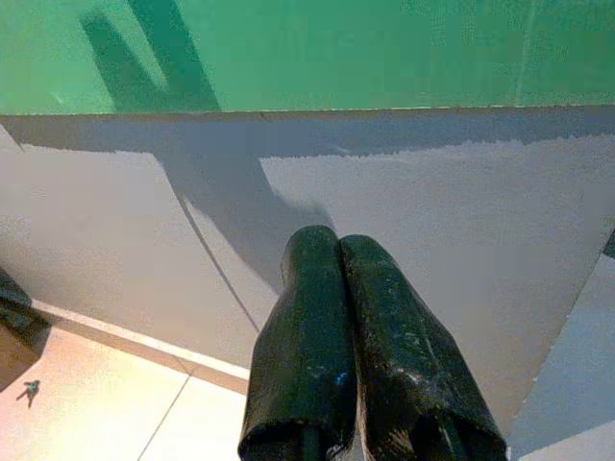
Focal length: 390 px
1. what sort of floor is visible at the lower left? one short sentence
It's a pale tiled floor.
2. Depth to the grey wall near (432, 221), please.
29.3 cm
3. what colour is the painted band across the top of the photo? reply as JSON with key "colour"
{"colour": "green"}
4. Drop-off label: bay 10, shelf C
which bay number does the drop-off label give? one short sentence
The label gives bay 10.
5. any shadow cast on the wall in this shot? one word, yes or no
Yes
